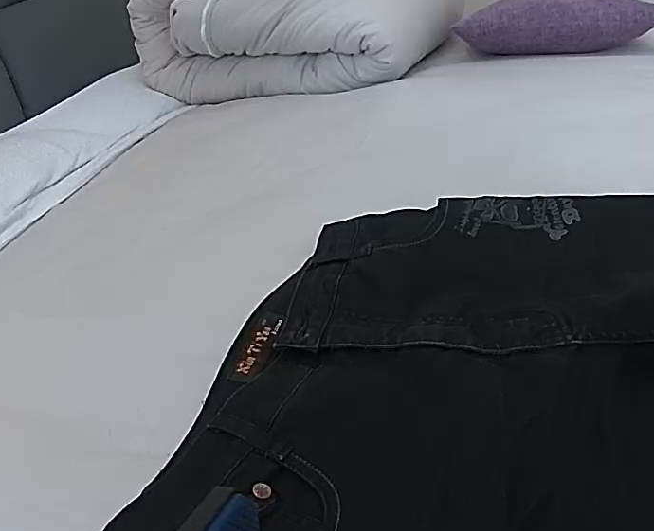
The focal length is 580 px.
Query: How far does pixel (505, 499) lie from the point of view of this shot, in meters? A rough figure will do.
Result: roughly 0.26 meters
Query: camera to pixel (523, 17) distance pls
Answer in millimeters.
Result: roughly 1017 millimeters
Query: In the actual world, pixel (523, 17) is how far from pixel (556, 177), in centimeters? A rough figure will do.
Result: roughly 62 centimeters
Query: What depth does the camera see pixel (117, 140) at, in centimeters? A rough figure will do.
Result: roughly 116 centimeters
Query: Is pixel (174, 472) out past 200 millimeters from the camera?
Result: yes
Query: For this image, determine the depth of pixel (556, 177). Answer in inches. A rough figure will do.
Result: roughly 22 inches
